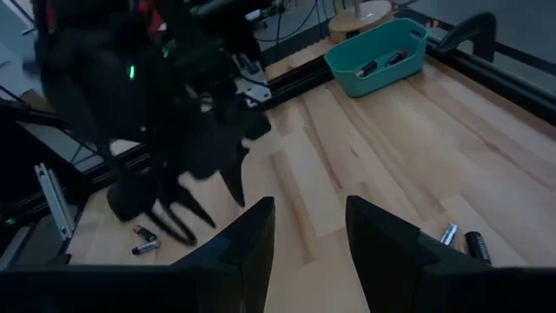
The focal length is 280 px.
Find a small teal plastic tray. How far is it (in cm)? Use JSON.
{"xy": [400, 35], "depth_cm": 49.6}
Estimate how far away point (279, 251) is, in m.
0.33
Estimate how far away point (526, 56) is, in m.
1.54
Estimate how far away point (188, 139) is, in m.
0.26
